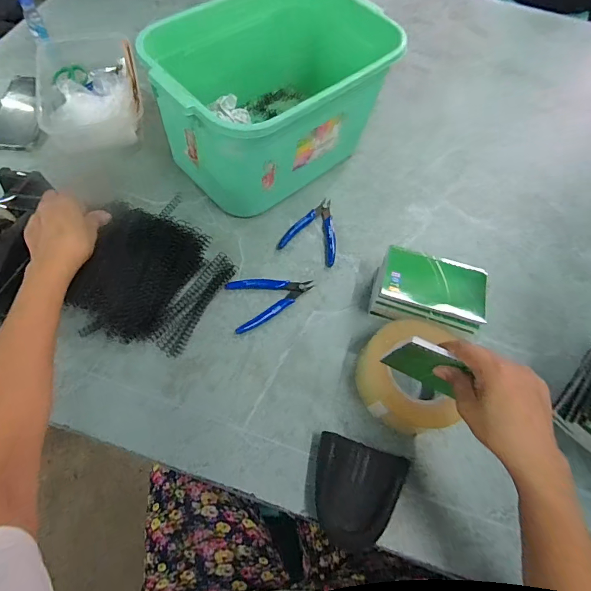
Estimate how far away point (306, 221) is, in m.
0.595
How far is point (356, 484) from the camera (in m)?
0.420
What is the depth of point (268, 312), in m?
0.532
